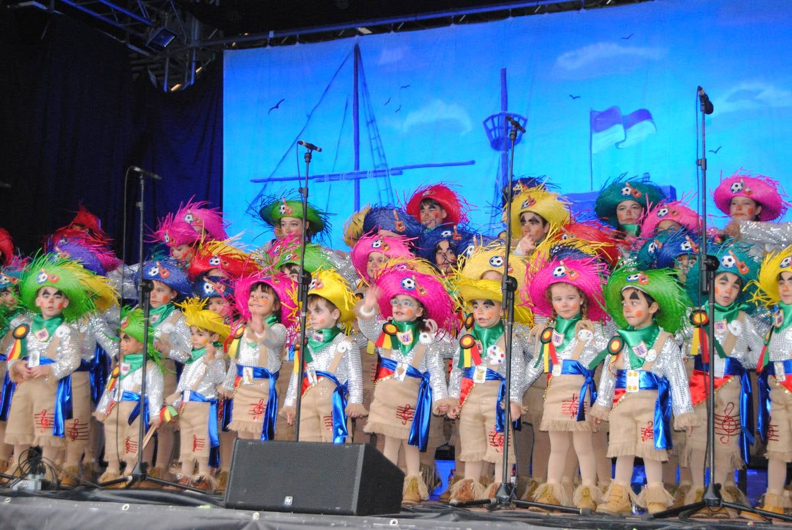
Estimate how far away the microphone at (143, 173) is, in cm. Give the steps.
Opposite edges: (130, 166), (161, 179)
Physical size across the view ≈ 18.1 cm
Size in the image = √((161 - 130)² + (179 - 166)²) = 34 px
Focal length ≈ 950 px
Distance = focal length × physical size / size in the image = 950 × 18.1 / 34 = 505.7 cm
